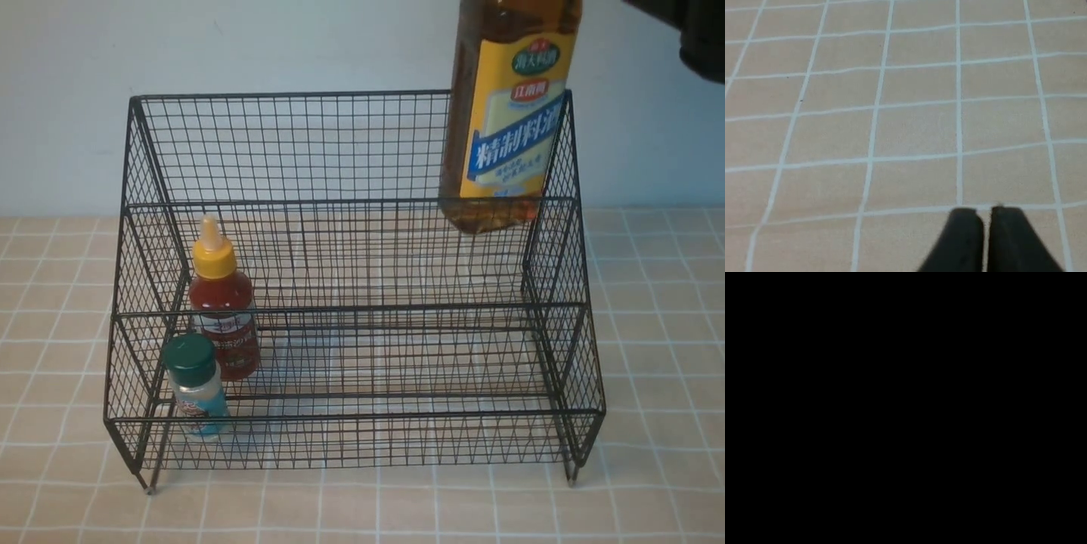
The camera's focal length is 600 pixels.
Check if point [777, 5] is closer to camera than point [1002, 221].
Options: Yes | No
Answer:
No
What distance is point [885, 106] from the camera at?
Options: 14.0 in | 39.4 in | 23.5 in
Answer:
14.0 in
I need the actual distance from point [1034, 97] to point [1002, 221], not the on-screen one.
Options: 5.2 in | 9.6 in | 17.6 in
Answer:
9.6 in
Please tell me whether point [1050, 196] or point [1034, 97] is farther from the camera.
Options: point [1050, 196] | point [1034, 97]
Answer:
point [1034, 97]
